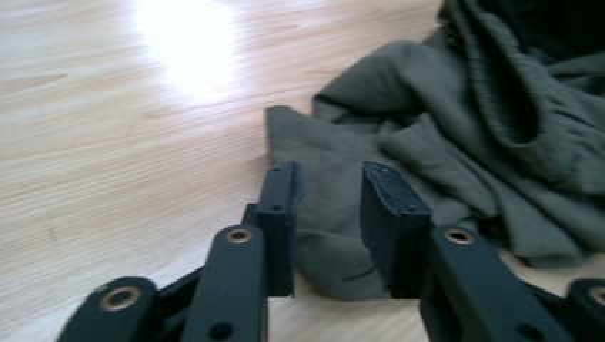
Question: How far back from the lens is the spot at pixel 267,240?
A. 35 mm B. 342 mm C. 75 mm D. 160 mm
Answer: C.

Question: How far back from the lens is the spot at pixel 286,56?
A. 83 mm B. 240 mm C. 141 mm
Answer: B.

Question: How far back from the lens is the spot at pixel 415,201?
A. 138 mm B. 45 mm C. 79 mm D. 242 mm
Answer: C.

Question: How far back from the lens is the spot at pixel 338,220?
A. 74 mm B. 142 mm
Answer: B.

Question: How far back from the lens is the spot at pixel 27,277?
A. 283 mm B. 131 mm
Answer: B.

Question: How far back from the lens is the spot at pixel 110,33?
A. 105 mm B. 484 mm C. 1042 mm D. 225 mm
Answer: D.

